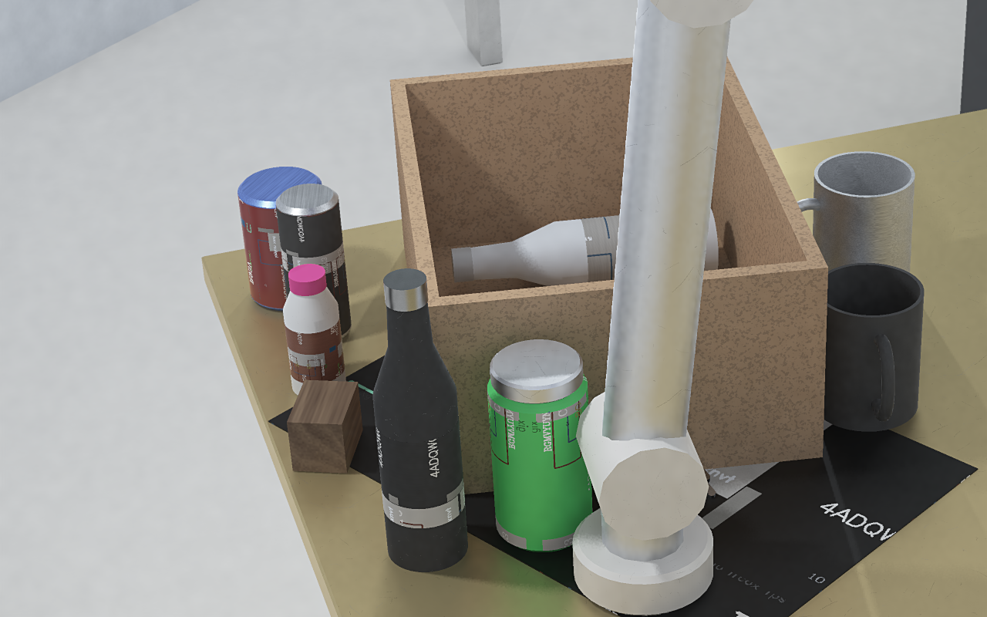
1. Estimate the extra distance from the camera to the surface at (x=318, y=615) compared with the surface at (x=827, y=191). Use feet.
Around 3.7 ft deeper.
2. is the mug at (x=872, y=346) further away than 7.1 ft from cam
no
3. From the camera's viewpoint, is the bottle at (x=312, y=328) closer in than the surface at (x=160, y=569)?
yes
4. Tell me the distance from the viewpoint to the jar at (x=538, y=444). Use feet.
The depth is 5.1 ft.
